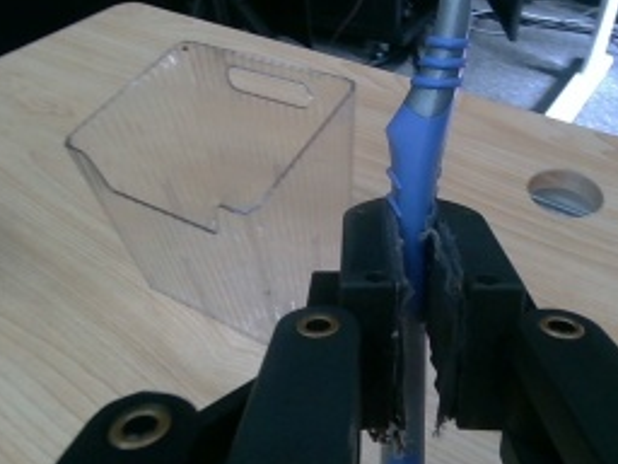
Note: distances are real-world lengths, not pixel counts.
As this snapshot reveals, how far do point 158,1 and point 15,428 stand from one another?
4.720ft

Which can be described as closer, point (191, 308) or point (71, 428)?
point (71, 428)

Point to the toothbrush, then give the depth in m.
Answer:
(423, 138), 0.090 m

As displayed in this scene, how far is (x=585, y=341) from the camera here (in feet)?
0.215

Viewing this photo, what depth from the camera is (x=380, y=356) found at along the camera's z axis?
0.256ft

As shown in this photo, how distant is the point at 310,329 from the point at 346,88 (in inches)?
7.58

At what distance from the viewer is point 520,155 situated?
37.3cm

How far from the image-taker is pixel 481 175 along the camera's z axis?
0.363 metres

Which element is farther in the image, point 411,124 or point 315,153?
point 315,153

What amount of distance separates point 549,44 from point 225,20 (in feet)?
3.501

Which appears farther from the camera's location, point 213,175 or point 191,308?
point 213,175

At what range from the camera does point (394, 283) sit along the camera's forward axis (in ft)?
0.251

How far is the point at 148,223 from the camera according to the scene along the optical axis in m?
0.255

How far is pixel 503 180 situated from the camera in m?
0.357

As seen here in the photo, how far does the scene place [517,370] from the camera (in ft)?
0.228

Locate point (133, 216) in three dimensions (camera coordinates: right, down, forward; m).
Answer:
(-0.082, -0.008, 0.258)

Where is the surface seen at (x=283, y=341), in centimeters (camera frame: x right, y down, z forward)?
(-0.3, 1.4, 6.9)

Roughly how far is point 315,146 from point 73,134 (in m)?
0.113
